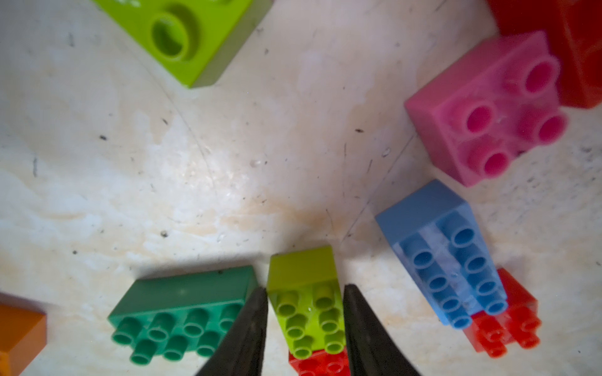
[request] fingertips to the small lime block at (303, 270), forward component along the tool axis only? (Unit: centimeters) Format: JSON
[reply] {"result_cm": 0.7}
